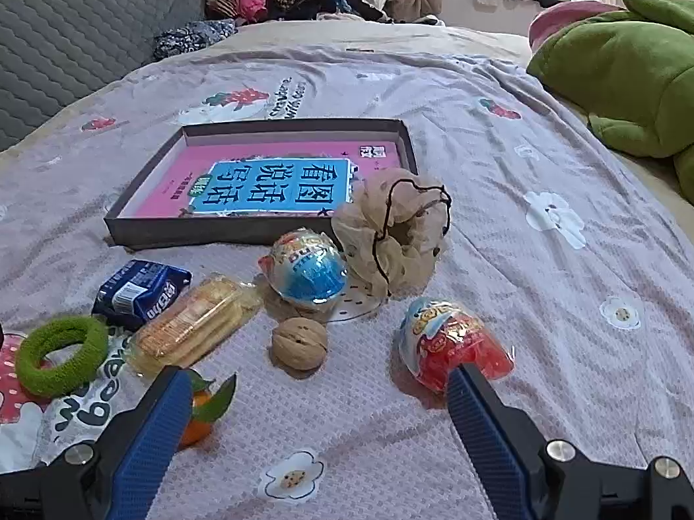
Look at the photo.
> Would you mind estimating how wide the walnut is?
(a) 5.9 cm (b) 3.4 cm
b
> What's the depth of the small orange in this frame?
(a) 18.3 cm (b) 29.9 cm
a
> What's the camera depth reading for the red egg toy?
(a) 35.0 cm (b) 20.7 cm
b
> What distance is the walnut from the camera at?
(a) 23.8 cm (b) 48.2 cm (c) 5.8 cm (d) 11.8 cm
a
